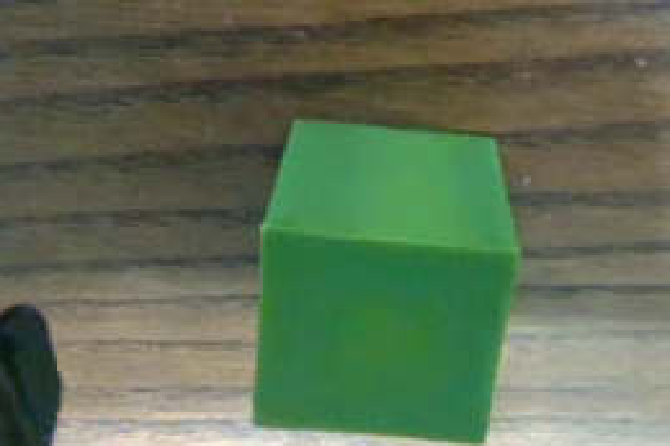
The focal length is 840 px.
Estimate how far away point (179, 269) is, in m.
0.12
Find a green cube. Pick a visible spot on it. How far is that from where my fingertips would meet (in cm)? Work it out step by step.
Where the fingertips would meet: at (391, 352), depth ~ 9.8 cm
Green cube: at (390, 235), depth ~ 8.4 cm
Ahead = object depth - fingertip depth = 8.4 - 9.8 = -1.4 cm
Right of the fingertips ~ 0.0 cm
Down from the fingertips ~ -1.6 cm
Straight-line distance = sqrt(ahead**2 + right**2 + down**2) = sqrt((-1.4)**2 + 0.0**2 + (-1.6)**2) = 2.1 cm
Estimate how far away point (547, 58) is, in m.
0.10
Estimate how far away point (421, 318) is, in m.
0.09
